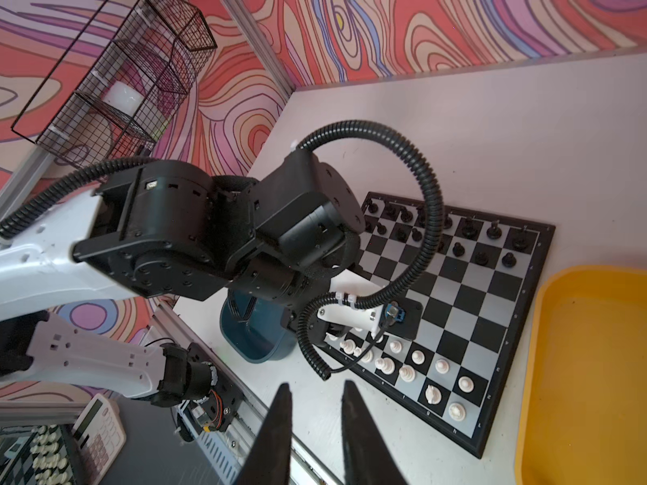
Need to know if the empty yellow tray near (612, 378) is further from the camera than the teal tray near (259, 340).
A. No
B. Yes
A.

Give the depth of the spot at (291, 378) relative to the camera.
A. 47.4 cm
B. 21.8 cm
A.

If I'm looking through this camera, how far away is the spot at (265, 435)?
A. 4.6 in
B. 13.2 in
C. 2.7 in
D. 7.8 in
C.

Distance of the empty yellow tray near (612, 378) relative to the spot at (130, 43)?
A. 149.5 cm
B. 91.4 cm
B.

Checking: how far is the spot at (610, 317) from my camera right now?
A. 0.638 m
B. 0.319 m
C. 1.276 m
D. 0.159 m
B.

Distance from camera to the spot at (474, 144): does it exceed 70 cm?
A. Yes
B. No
B.

